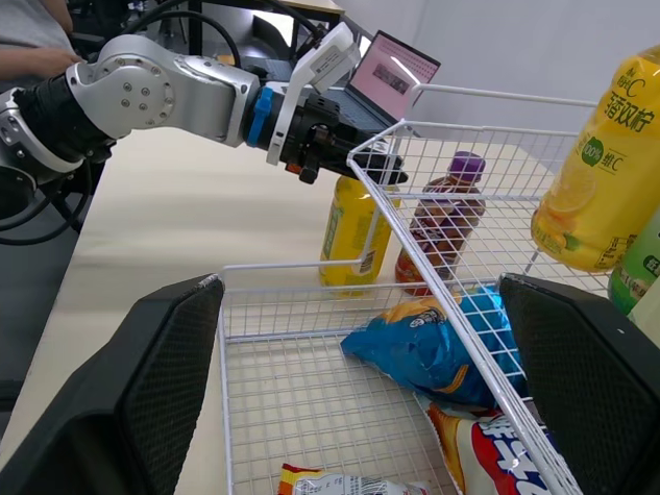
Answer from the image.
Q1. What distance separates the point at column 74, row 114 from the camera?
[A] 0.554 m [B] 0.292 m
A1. [B]

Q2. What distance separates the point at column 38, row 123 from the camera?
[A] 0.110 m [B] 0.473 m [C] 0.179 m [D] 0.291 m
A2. [D]

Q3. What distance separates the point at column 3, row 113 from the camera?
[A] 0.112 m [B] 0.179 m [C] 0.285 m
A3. [C]

